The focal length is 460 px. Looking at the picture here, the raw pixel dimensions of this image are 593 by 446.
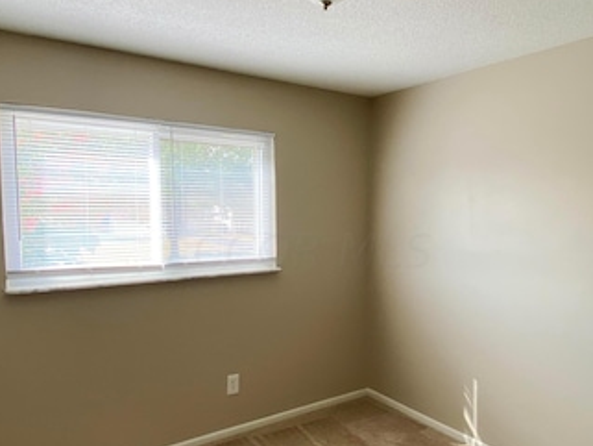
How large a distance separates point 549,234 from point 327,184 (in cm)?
149

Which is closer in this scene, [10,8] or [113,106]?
[10,8]

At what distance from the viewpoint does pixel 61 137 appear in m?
2.41

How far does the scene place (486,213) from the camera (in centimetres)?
271

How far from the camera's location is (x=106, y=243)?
251 cm

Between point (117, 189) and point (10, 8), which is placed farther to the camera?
point (117, 189)

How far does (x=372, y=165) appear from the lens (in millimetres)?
3511

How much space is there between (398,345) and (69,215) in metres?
2.31

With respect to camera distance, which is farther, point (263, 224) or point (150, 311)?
point (263, 224)

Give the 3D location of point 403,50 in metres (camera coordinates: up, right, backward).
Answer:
(0.90, 0.57, -2.48)

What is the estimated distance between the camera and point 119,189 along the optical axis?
8.40ft

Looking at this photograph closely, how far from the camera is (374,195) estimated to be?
3494mm

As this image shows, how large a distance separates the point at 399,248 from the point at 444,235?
0.40 metres

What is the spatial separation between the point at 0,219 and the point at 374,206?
92.8 inches

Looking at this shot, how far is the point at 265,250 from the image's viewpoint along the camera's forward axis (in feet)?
10.2

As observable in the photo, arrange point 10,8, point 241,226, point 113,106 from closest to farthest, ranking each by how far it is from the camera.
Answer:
point 10,8
point 113,106
point 241,226

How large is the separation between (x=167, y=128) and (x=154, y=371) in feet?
4.57

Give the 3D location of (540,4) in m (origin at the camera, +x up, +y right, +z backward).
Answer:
(0.88, 1.00, -1.91)

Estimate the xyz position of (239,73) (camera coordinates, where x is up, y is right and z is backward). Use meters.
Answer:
(0.91, -0.35, -2.94)

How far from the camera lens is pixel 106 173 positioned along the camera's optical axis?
2.53 metres

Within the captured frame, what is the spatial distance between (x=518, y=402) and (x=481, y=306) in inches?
22.6

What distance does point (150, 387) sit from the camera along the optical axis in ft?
8.61

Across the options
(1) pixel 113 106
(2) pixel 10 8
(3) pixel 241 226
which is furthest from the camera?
(3) pixel 241 226
